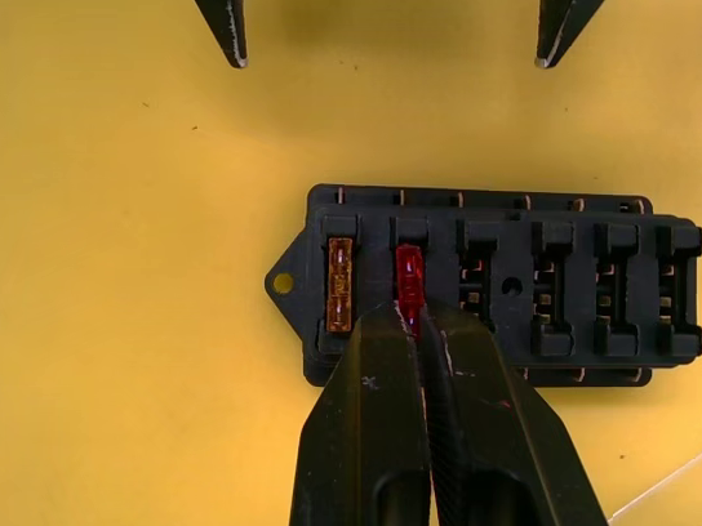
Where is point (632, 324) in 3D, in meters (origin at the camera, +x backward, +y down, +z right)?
(-0.108, 0.013, 0.061)

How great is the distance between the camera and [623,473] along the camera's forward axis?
0.427ft

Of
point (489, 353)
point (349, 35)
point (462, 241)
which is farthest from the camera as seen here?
point (349, 35)

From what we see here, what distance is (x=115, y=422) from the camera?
0.124 metres

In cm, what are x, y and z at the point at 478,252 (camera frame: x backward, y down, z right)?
(-10.9, -0.2, 2.7)

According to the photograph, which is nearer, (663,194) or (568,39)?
(568,39)

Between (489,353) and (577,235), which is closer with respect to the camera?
(489,353)

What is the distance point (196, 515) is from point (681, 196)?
153 millimetres

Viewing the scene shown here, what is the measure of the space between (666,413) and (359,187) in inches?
3.98

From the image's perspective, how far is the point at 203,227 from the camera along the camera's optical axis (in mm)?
128

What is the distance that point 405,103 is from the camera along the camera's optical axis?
134 millimetres

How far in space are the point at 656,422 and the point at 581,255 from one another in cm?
5.8

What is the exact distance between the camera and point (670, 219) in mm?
112

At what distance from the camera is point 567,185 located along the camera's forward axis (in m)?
0.136

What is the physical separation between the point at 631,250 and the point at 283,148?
0.085 m

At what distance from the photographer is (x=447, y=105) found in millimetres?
134

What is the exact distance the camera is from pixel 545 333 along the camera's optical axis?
0.343 ft
